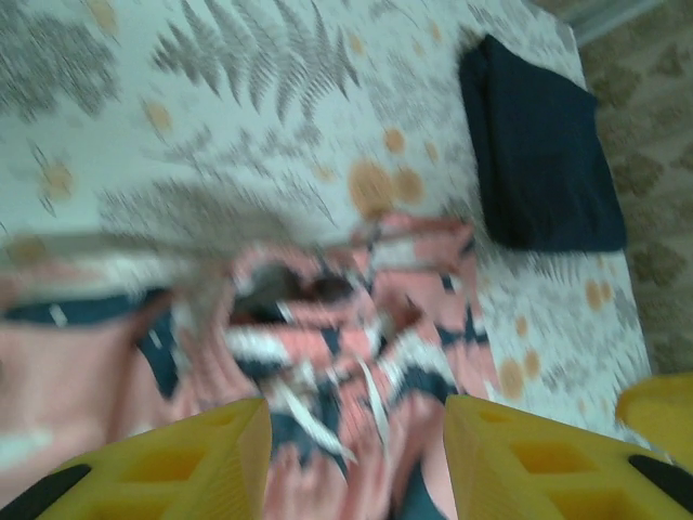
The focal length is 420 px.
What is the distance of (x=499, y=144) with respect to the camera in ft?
1.321

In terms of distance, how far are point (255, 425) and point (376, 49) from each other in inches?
13.49

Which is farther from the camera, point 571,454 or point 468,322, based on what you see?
point 468,322

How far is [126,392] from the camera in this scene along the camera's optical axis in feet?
0.593

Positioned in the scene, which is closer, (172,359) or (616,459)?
(616,459)

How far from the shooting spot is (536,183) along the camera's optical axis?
1.381 feet

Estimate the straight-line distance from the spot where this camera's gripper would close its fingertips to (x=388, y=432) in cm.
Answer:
16.5

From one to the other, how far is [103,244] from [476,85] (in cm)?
36.2

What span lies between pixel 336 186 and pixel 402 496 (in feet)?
0.652

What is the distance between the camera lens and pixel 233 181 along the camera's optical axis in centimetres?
25.1

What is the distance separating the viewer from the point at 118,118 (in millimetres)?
216

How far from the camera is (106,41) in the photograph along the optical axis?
0.219 meters

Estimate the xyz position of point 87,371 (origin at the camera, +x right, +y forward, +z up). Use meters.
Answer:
(-0.111, 0.177, -0.047)

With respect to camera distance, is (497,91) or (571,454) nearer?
(571,454)

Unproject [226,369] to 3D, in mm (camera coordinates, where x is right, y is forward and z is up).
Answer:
(-56, 190, -49)

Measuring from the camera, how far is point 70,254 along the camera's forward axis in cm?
19.4

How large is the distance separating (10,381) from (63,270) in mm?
51

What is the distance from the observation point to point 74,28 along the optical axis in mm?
211

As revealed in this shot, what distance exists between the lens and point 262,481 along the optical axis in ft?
0.284

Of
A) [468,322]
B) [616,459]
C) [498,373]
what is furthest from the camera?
[498,373]

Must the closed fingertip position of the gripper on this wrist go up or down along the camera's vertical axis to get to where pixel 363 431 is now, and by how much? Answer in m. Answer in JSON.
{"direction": "down", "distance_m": 0.061}

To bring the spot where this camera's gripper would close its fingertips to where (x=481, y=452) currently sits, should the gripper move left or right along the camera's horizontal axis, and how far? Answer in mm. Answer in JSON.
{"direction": "right", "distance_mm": 20}

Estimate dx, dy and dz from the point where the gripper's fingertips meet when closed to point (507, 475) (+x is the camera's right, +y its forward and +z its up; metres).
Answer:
(0.021, -0.034, 0.004)

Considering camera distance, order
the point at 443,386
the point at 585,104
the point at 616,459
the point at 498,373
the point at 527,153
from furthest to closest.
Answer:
the point at 585,104
the point at 527,153
the point at 498,373
the point at 443,386
the point at 616,459

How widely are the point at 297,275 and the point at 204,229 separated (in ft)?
0.195

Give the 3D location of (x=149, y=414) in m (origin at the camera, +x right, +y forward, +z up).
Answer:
(-0.086, 0.180, -0.066)

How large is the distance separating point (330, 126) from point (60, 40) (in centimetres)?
16.3
